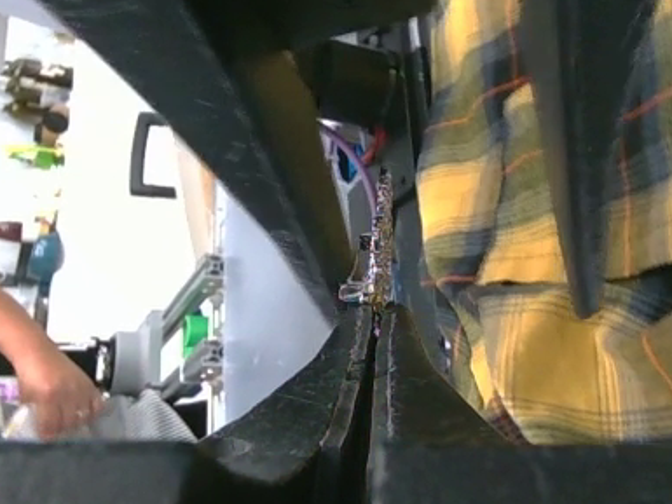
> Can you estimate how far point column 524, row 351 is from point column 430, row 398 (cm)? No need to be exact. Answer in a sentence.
distance from point column 430, row 398 to point column 524, row 351 is roughly 19 cm
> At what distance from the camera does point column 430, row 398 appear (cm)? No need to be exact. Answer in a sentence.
Point column 430, row 398 lies at roughly 9 cm from the camera.
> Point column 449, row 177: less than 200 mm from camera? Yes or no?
no
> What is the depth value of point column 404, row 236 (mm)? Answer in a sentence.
The range from the camera to point column 404, row 236 is 510 mm.
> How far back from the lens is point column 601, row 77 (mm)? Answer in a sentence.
The distance between the lens and point column 601, row 77 is 115 mm.
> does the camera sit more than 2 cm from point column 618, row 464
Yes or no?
yes
